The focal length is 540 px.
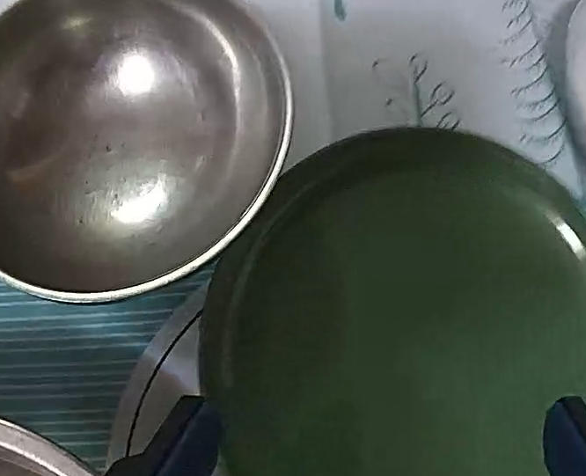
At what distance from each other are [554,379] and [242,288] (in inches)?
5.04

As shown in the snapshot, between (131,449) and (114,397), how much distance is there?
0.019m

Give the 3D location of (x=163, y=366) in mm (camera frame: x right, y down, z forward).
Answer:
(-46, 44, 181)

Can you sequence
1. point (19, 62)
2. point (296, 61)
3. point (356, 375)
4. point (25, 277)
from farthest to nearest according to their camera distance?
1. point (296, 61)
2. point (356, 375)
3. point (19, 62)
4. point (25, 277)

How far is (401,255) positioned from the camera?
194 millimetres

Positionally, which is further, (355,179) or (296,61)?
(296,61)

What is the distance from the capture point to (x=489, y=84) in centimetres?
23.4

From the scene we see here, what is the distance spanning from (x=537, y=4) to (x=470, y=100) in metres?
0.089

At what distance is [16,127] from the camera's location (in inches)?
6.12

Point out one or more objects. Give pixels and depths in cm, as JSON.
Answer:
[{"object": "green plate", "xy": [424, 363], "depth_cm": 18.8}]

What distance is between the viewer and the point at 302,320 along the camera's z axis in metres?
0.181

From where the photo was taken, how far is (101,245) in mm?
156

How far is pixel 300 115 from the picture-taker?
214 millimetres

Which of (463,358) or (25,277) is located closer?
(25,277)

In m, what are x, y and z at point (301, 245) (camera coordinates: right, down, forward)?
(0.003, 0.002, 0.184)

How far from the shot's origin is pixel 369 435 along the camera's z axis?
0.588 feet

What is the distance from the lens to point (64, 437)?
0.552ft

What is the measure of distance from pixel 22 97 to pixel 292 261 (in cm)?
10.6
